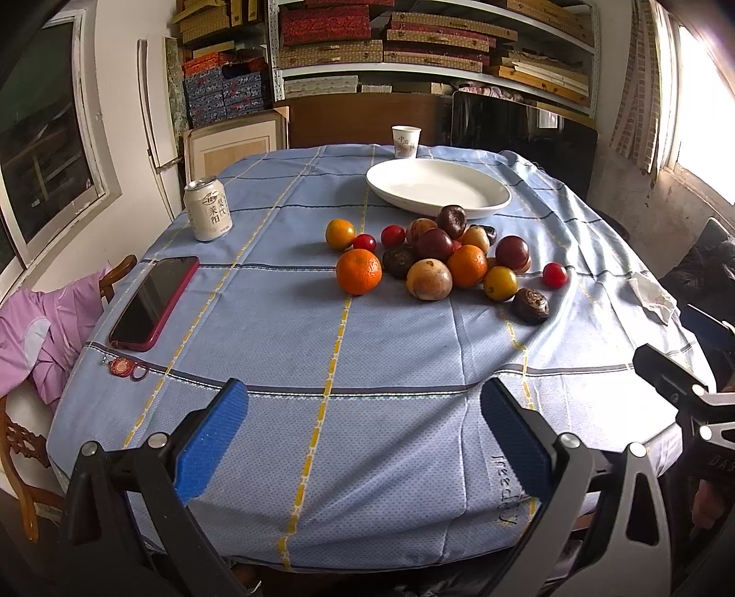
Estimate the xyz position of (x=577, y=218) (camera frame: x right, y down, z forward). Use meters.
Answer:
(0.428, -0.168, 0.428)

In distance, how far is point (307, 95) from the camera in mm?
1203

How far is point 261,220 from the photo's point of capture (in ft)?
1.38

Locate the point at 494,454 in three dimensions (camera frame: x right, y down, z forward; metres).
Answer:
(0.082, 0.094, 0.143)

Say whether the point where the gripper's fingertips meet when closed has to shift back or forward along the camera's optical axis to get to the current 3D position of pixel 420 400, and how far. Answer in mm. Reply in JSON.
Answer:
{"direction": "forward", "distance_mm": 53}

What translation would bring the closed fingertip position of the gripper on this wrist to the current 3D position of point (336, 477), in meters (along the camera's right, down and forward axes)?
(-0.016, 0.069, 0.014)

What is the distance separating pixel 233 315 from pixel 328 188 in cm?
33.0

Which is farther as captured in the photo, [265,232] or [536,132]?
[536,132]

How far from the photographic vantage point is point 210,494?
0.13 meters

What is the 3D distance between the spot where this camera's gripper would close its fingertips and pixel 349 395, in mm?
70

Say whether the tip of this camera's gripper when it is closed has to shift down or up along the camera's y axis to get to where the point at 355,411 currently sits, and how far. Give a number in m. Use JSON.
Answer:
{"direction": "down", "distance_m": 0.039}

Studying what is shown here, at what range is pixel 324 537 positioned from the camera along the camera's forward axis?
115 mm

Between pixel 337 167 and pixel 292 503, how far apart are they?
64.0 cm

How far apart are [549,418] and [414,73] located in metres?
1.67

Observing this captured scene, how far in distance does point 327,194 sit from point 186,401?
1.340ft

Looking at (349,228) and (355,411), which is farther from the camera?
(349,228)

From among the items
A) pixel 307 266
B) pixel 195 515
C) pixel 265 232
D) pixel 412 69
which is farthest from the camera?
pixel 412 69

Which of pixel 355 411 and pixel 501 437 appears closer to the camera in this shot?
pixel 501 437

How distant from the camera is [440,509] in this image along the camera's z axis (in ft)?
0.40

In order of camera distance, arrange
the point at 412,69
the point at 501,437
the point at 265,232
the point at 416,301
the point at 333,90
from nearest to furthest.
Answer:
the point at 501,437
the point at 416,301
the point at 265,232
the point at 412,69
the point at 333,90

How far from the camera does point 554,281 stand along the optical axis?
286 mm

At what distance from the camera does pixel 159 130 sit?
1034 millimetres

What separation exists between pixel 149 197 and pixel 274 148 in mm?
739

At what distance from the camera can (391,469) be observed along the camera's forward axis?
0.473 feet

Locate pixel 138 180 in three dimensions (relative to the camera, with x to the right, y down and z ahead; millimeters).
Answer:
(-1154, -626, 1001)

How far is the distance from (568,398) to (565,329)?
9.8cm

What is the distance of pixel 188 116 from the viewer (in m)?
1.22
